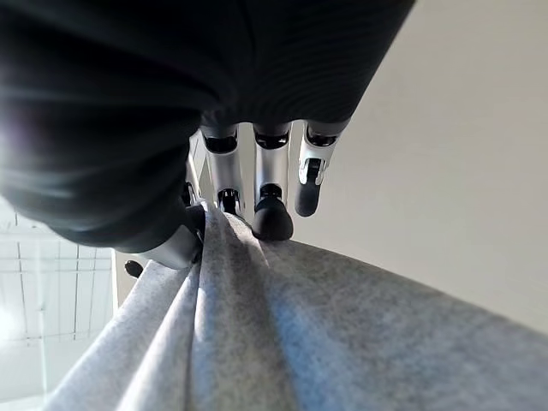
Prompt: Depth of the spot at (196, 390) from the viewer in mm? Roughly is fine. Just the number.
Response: 67

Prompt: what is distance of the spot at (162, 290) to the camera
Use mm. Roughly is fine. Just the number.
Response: 97

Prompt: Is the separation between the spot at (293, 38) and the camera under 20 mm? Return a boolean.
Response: false

